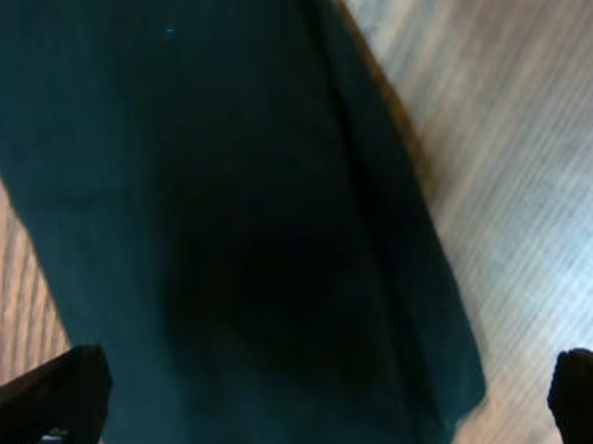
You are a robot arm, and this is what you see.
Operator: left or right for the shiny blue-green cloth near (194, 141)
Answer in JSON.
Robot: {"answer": "left"}
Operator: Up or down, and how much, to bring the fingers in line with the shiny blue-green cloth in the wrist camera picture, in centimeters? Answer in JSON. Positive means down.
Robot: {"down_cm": -3.0}
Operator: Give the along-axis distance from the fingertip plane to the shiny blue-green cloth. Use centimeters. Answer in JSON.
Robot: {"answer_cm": 5.5}
